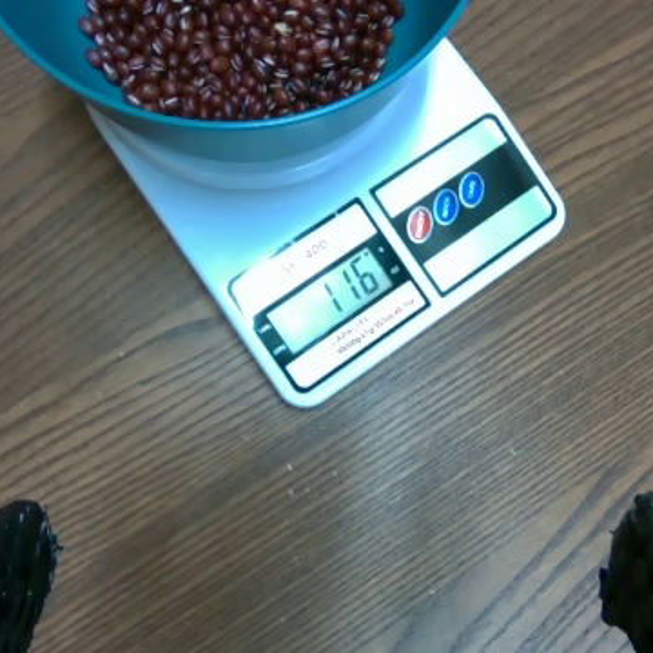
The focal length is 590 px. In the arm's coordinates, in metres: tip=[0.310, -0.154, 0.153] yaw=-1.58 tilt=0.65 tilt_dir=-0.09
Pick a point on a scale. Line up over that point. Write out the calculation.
Scale: pixel (345, 238)
Where the gripper would land: (316, 476)
Error right in the picture ≈ 0.010 m
Error up in the picture ≈ 0.099 m
Picture right, in the arm's axes = (cos(yaw), sin(yaw)) = (cos(-1.58), sin(-1.58)) = (-0.009, -1.000)
Picture up, in the arm's axes = (-sin(yaw), cos(yaw)) = (1.000, -0.009)
Move = error right × picture right + error up × picture up = 0.010 × (-0.009, -1.000) + 0.099 × (1.000, -0.009) = (0.099, -0.011) m
New position = tip + move = (0.310, -0.154) + (0.099, -0.011) = (0.409, -0.165) m
Length of the move = √(0.099² + (-0.011)²) = 0.100 m
Already lined up (within 0.02 m)? 0.100 ≥ 0.02, so no
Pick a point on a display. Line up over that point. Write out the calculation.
Display: pixel (352, 282)
Where the gripper would land: (316, 476)
Error right in the picture ≈ 0.013 m
Error up in the picture ≈ 0.081 m
Picture right, in the arm's axes = (cos(yaw), sin(yaw)) = (cos(-1.58), sin(-1.58)) = (-0.009, -1.000)
Picture up, in the arm's axes = (-sin(yaw), cos(yaw)) = (1.000, -0.009)
Move = error right × picture right + error up × picture up = 0.013 × (-0.009, -1.000) + 0.081 × (1.000, -0.009) = (0.081, -0.014) m
New position = tip + move = (0.310, -0.154) + (0.081, -0.014) = (0.391, -0.168) m
Length of the move = √(0.081² + (-0.014)²) = 0.082 m
Already lined up (within 0.02 m)? 0.082 ≥ 0.02, so no
